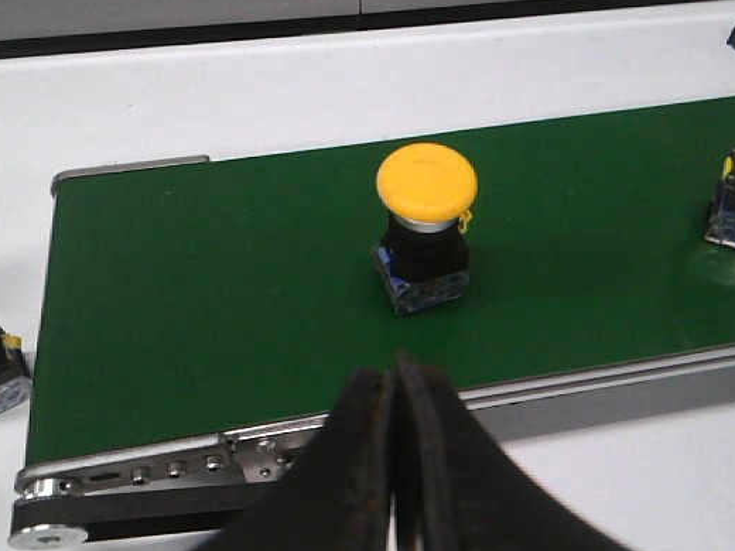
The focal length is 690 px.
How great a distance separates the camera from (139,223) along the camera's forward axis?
1.129 ft

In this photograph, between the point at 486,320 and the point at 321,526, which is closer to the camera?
the point at 321,526

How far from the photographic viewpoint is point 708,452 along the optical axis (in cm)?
35.2

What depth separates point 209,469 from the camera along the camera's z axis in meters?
0.29

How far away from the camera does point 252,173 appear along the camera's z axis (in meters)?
0.36

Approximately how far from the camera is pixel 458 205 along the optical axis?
25.3 centimetres

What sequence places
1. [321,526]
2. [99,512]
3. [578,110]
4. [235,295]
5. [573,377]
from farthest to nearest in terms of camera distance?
[578,110] > [235,295] > [573,377] > [99,512] > [321,526]

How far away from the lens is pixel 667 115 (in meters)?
0.38

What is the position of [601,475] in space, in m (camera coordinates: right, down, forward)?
(0.117, 0.099, 0.346)

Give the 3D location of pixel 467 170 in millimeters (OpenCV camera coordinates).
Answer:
(38, -40, 259)

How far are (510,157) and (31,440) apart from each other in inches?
10.22

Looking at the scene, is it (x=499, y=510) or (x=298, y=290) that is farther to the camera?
(x=298, y=290)

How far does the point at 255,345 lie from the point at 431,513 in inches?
9.40

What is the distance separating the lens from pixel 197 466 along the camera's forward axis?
0.946 feet

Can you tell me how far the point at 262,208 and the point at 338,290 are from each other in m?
0.06

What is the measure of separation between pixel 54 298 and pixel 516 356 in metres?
0.21

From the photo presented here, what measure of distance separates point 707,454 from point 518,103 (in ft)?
0.87

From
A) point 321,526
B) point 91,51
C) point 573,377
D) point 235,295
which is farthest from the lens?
point 91,51

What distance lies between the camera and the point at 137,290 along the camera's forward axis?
32.3cm

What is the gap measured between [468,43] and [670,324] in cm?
30.5

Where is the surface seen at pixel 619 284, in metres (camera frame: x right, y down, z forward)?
(0.118, 0.004, 0.322)

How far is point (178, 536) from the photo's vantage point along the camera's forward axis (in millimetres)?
330

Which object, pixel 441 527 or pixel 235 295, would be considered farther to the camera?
pixel 235 295
